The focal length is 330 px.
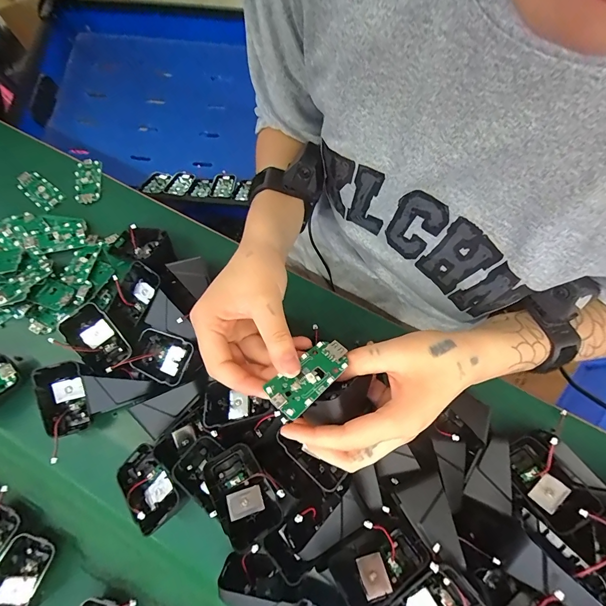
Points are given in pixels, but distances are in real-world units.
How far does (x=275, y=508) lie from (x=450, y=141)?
11.49 inches

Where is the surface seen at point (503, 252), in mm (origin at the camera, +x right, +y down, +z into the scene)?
(148, -37, 246)

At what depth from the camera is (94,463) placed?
0.346 metres

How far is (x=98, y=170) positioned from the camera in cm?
43.3

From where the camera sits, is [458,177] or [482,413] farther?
[482,413]

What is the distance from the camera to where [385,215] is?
0.287m

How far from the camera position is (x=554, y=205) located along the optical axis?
20.1 centimetres

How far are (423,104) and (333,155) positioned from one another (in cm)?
8.6

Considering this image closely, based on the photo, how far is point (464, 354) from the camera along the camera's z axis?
236mm

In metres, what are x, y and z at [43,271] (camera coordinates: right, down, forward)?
(-0.292, -0.036, 0.375)

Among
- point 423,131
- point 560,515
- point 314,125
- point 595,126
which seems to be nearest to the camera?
point 595,126

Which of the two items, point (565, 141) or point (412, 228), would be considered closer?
point (565, 141)

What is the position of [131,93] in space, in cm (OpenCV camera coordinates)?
(-40.6, -49.6, 78.9)

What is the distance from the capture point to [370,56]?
0.655 feet

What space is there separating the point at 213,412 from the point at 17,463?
0.738 feet

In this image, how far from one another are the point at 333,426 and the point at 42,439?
0.325m

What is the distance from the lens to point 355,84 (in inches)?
8.54

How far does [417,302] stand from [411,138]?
0.206 m

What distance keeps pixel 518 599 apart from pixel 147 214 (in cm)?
49.7

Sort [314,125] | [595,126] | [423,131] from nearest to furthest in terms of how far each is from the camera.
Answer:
[595,126], [423,131], [314,125]

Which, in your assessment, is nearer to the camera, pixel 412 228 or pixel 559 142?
pixel 559 142

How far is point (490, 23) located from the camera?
15.5 centimetres

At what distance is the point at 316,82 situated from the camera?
24.6cm
